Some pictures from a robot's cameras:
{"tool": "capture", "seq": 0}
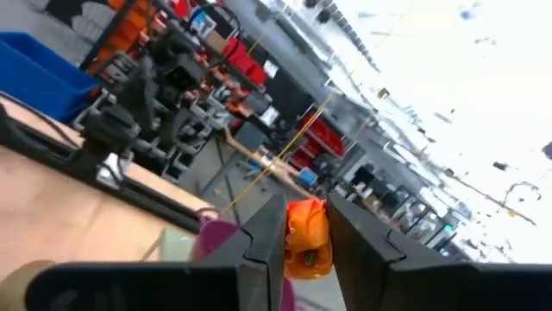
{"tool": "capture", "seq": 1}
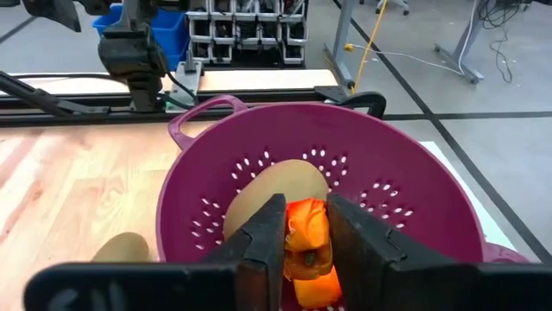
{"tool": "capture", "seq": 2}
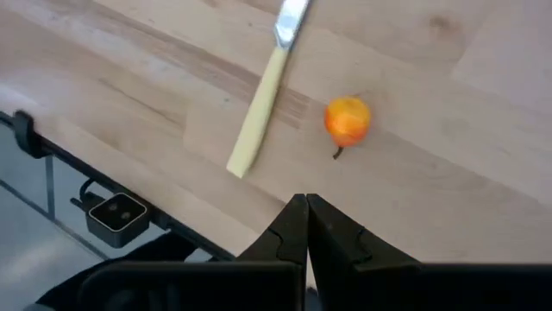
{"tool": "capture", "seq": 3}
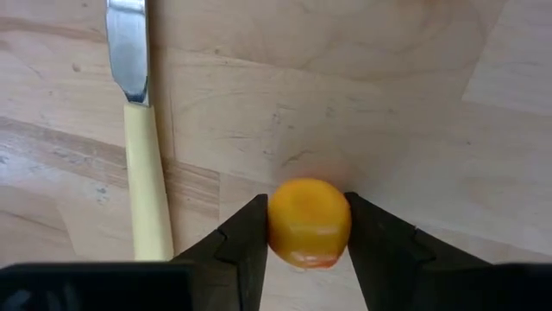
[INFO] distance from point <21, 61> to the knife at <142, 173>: 2.8 inches
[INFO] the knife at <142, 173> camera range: 4.7 inches
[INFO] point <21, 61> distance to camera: 4.7 inches
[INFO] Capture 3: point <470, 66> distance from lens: 3.0 inches
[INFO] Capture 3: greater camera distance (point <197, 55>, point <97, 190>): Point <97, 190>
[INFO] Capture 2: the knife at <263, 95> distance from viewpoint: 8.5 inches
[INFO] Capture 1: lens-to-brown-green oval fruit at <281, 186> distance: 6.2 inches
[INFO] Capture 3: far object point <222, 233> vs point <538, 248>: Point <538, 248>
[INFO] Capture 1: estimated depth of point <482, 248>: 4.7 inches
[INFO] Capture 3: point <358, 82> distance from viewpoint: 3.4 inches
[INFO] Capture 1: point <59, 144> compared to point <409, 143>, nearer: Point <409, 143>
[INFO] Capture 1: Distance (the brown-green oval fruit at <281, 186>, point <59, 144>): 18.9 inches
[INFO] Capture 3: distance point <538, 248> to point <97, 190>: 7.7 inches
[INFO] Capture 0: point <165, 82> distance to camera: 18.3 inches
